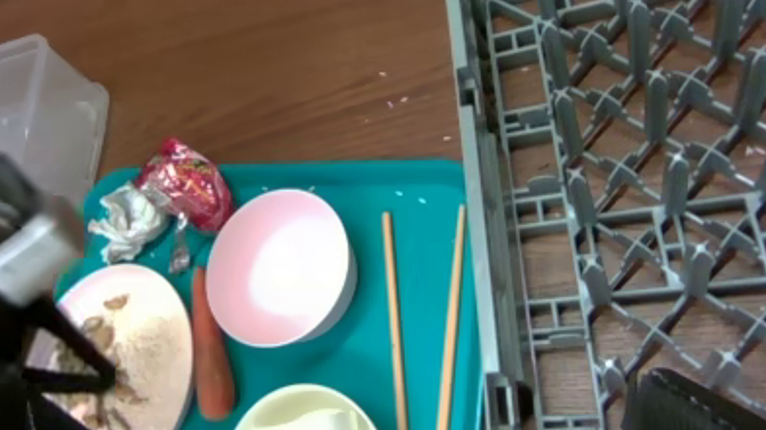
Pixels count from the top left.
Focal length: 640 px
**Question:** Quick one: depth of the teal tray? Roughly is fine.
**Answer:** The image puts the teal tray at a depth of 50 cm.

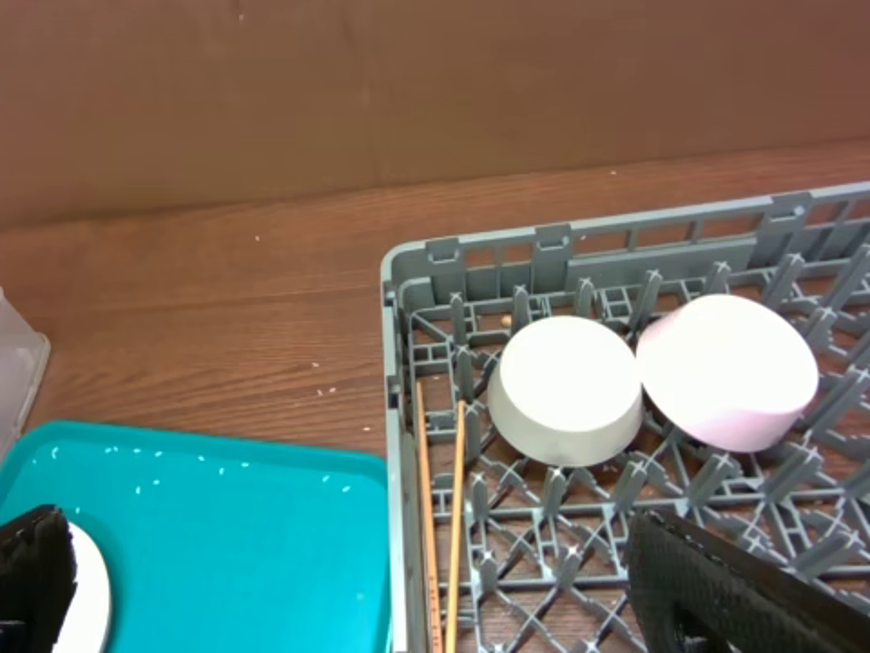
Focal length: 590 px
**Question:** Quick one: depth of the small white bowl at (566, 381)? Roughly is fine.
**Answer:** The image puts the small white bowl at (566, 381) at a depth of 43 cm.

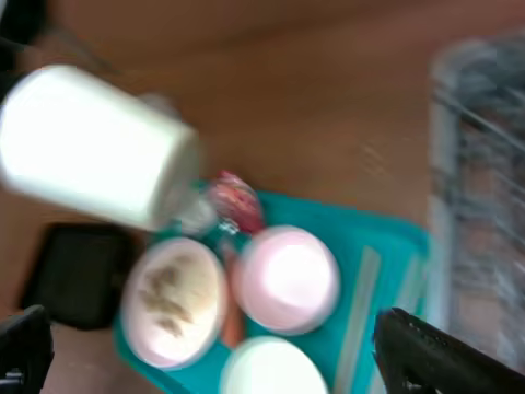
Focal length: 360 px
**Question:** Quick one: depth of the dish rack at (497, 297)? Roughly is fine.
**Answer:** The image puts the dish rack at (497, 297) at a depth of 33 cm.

